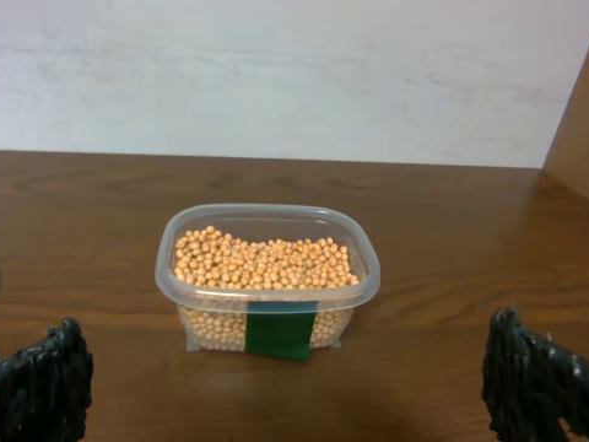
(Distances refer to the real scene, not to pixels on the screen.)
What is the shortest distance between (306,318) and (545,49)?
0.596 m

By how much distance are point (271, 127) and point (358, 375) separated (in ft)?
1.322

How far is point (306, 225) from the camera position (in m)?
0.347

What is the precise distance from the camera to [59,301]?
0.325m

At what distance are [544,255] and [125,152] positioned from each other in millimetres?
566

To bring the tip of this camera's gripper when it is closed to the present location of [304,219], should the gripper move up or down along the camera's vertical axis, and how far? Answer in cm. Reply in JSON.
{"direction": "up", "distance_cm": 3.6}

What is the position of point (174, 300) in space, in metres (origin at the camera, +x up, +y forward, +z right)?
(-0.051, 0.253, -0.077)

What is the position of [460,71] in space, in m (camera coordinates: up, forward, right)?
(0.223, 0.602, 0.248)

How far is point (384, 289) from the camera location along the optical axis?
1.247 ft

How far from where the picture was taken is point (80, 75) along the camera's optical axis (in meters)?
0.518

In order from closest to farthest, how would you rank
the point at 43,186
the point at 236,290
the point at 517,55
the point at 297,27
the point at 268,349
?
the point at 236,290 < the point at 268,349 < the point at 43,186 < the point at 297,27 < the point at 517,55

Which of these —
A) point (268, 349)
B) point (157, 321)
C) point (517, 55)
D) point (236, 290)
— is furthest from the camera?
point (517, 55)

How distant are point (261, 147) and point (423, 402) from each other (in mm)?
431

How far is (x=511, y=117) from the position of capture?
0.654 meters

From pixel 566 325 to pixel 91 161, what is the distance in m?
0.596

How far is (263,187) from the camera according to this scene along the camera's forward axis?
538 millimetres

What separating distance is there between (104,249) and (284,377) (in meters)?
0.226

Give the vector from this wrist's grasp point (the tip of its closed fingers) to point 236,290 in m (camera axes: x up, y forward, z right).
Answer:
(-0.010, 0.157, -0.033)

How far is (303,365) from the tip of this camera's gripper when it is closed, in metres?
0.215

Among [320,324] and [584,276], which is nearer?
[320,324]

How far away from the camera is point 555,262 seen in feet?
1.488

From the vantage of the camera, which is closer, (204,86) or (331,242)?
(331,242)

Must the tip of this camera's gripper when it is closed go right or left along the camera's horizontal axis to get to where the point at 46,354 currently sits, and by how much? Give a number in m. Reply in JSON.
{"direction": "left", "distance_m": 0.048}

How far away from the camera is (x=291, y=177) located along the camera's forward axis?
1.867ft

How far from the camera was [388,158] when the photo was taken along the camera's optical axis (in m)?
0.656

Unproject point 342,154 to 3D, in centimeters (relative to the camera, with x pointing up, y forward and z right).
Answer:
(10.6, 63.7, 7.6)
